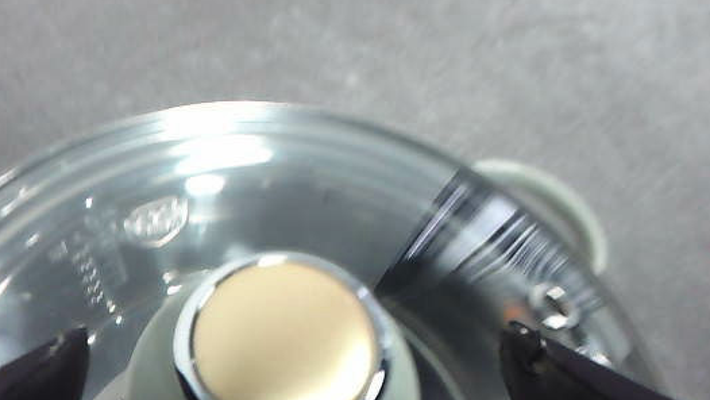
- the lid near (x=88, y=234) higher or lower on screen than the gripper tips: higher
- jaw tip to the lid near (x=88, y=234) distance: 4.7 inches
